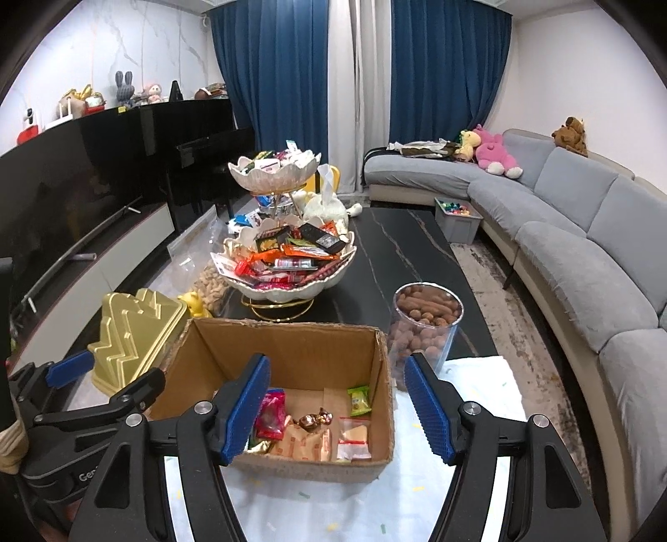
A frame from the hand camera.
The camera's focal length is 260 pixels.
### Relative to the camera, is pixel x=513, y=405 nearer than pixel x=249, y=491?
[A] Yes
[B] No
[B] No

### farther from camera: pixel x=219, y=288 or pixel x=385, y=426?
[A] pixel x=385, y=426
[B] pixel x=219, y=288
[B] pixel x=219, y=288

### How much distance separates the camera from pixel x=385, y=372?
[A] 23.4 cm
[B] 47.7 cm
[A] 23.4 cm

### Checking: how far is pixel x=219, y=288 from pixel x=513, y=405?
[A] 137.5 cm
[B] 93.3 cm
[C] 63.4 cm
[C] 63.4 cm

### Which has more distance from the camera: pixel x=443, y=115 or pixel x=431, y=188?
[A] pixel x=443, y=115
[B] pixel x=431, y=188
[A] pixel x=443, y=115

